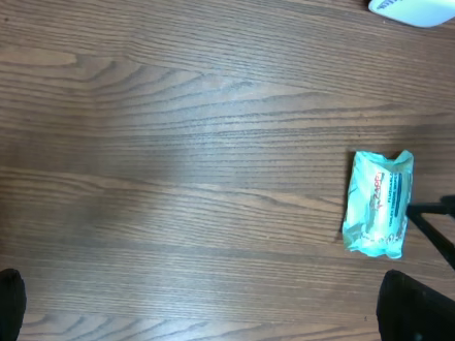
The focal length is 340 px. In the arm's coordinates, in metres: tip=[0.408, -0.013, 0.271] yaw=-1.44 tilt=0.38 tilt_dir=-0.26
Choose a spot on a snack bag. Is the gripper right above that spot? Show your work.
Snack bag: at (382, 176)
Where the gripper would land: (157, 174)
Offset right in the picture ~ 0.256 m
Offset up in the picture ~ 0.000 m
Picture right, in the arm's axes = (cos(yaw), sin(yaw)) = (cos(-1.44), sin(-1.44)) = (0.130, -0.991)
Picture up, in the arm's axes = (-sin(yaw), cos(yaw)) = (0.991, 0.130)
Move = offset right * picture right + offset up * picture up = 0.256 * (0.130, -0.991) + 0.000 * (0.991, 0.130) = (0.033, -0.254) m
Goal = tip + move = (0.408, -0.013) + (0.033, -0.254) = (0.441, -0.267) m
Length of the move = sqrt(0.033**2 + (-0.254)**2) = 0.256 m
Lined up (within 0.02 m)? 0.256 >= 0.02, so no
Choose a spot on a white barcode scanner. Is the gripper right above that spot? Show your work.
White barcode scanner: at (423, 4)
Where the gripper would land: (157, 174)
Offset right in the picture ~ 0.268 m
Offset up in the picture ~ 0.180 m
Picture right, in the arm's axes = (cos(yaw), sin(yaw)) = (cos(-1.44), sin(-1.44)) = (0.130, -0.991)
Picture up, in the arm's axes = (-sin(yaw), cos(yaw)) = (0.991, 0.130)
Move = offset right * picture right + offset up * picture up = 0.268 * (0.130, -0.991) + 0.180 * (0.991, 0.130) = (0.213, -0.242) m
Goal = tip + move = (0.408, -0.013) + (0.213, -0.242) = (0.621, -0.255) m
Length of the move = sqrt(0.213**2 + (-0.242)**2) = 0.322 m
Lined up (within 0.02 m)? 0.322 >= 0.02, so no
